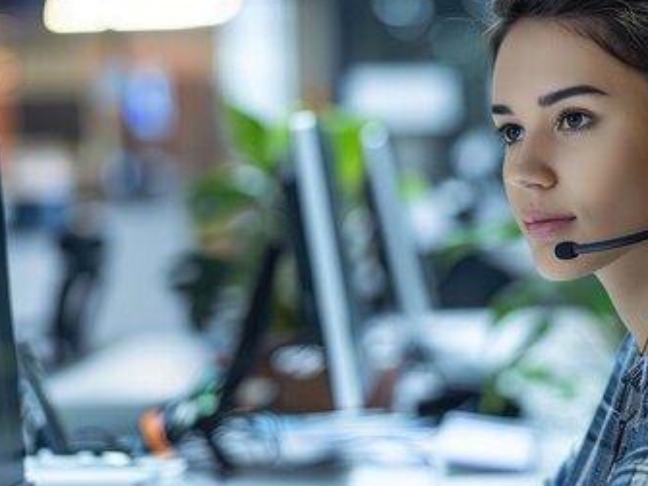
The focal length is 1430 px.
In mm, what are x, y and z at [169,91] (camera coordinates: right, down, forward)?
(-998, -974, 9315)

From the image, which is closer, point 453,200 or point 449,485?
point 449,485

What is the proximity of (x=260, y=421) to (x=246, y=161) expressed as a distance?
2.24 feet

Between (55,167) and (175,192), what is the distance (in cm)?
95

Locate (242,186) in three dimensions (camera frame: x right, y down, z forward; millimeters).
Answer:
(-153, -106, 2712)

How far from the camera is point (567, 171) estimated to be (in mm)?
1067

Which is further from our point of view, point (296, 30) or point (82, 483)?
point (296, 30)

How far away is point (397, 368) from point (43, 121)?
8.36m

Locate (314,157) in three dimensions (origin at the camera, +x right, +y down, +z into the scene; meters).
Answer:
(-0.01, -0.13, 2.14)

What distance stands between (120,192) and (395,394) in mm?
5866

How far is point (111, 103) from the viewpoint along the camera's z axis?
29.4 ft

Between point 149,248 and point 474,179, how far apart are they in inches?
66.6

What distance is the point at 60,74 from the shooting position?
36.0 ft

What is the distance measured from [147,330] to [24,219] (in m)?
1.13

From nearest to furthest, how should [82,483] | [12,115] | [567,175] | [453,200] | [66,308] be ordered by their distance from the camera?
1. [567,175]
2. [82,483]
3. [66,308]
4. [453,200]
5. [12,115]

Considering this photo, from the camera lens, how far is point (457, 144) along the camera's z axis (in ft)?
24.0

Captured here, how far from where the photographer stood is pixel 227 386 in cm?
201

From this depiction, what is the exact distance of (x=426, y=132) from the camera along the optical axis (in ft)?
23.9

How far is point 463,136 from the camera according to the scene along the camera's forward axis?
730cm

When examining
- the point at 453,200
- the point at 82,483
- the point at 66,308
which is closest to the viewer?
the point at 82,483

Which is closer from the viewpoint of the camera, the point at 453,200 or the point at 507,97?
the point at 507,97

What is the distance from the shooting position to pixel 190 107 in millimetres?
9473

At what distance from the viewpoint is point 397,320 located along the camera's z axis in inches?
115
